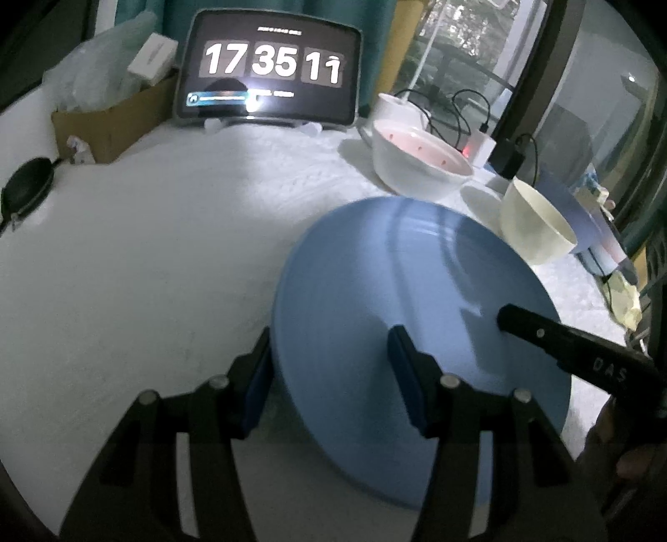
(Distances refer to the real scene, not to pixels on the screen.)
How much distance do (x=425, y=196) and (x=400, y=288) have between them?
0.427ft

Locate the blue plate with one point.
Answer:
[417,334]

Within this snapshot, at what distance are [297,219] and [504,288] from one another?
0.552 feet

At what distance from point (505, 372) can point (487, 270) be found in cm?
7.9

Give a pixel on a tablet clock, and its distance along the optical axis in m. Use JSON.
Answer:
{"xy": [271, 71], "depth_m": 0.251}

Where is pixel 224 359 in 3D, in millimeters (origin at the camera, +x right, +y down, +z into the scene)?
(-54, 45, 114)

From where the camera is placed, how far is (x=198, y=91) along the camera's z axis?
22.7 centimetres

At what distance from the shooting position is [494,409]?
0.063 meters

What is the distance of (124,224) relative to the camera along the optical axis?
14.4 cm

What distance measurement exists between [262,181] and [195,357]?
160 mm

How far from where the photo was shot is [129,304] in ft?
0.372

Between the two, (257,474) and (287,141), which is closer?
(257,474)

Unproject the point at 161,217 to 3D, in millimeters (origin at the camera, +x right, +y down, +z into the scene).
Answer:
(-128, -38, 158)

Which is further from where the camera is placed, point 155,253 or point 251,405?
point 155,253

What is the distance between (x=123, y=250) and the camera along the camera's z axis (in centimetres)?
13.2

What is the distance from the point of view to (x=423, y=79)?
1439mm

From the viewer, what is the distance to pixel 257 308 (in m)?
0.137

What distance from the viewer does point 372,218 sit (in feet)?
0.550

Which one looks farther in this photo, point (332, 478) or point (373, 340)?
point (373, 340)
